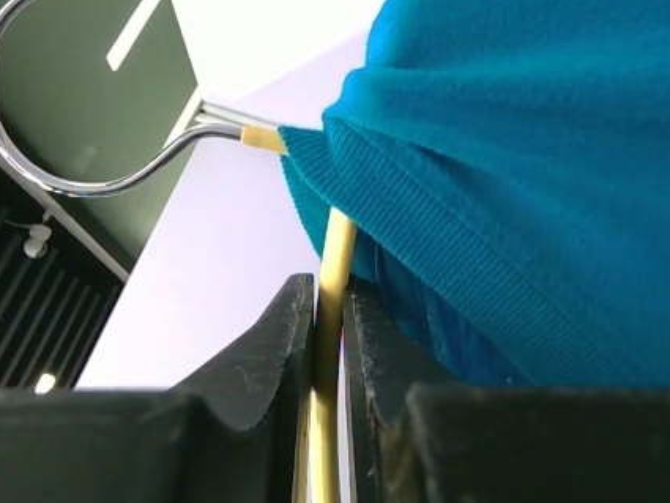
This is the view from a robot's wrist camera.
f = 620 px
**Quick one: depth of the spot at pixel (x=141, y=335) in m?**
0.883

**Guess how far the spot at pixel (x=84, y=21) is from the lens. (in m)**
1.411

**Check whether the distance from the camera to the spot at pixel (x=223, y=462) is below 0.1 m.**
Yep.

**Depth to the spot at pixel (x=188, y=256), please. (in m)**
0.929

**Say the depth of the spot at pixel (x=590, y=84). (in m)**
0.133

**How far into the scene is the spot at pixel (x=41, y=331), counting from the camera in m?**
2.878

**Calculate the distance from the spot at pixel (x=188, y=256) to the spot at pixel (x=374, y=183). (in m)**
0.834

